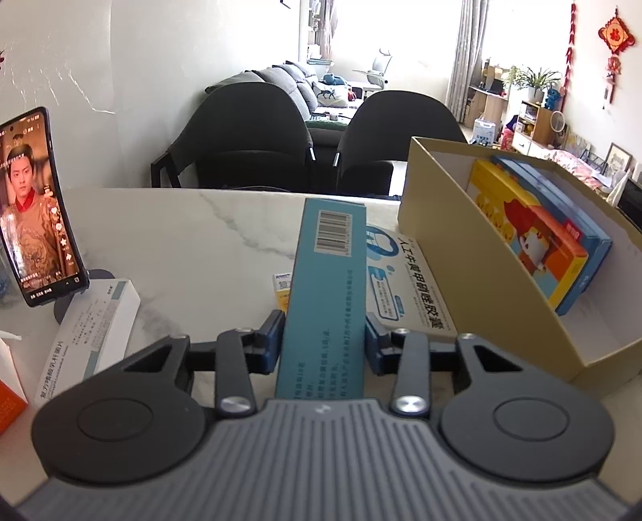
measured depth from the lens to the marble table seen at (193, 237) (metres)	0.33
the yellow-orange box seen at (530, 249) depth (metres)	0.24
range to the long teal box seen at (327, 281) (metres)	0.14
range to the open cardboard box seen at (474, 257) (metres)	0.18
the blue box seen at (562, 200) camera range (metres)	0.23
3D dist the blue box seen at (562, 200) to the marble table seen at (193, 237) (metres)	0.42
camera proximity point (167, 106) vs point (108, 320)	point (108, 320)
